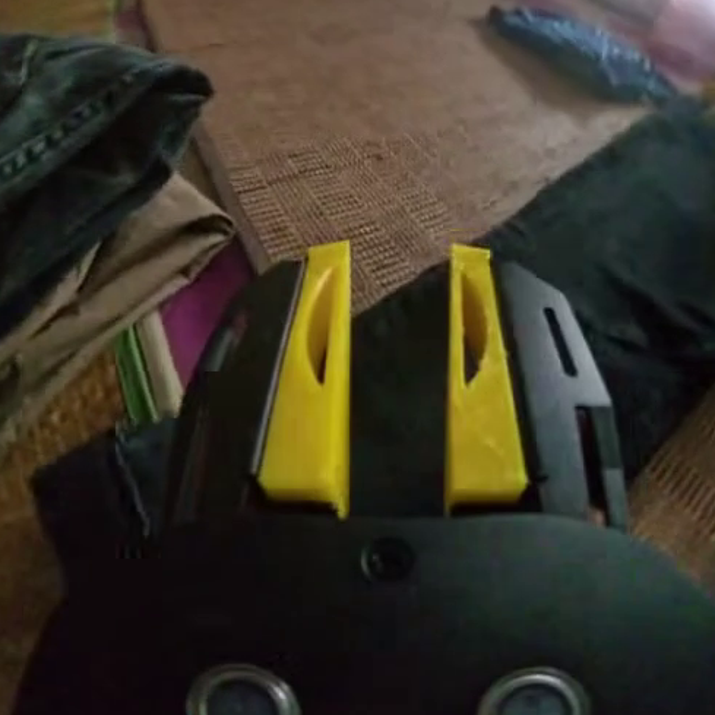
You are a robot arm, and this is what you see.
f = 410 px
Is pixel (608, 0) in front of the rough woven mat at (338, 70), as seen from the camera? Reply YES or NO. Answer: NO
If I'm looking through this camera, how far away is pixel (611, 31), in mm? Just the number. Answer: 908
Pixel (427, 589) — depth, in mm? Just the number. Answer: 53
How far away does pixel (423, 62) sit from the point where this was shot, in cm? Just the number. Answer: 59.7
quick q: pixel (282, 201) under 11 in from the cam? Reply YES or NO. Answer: NO
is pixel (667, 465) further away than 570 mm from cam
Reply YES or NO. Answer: NO
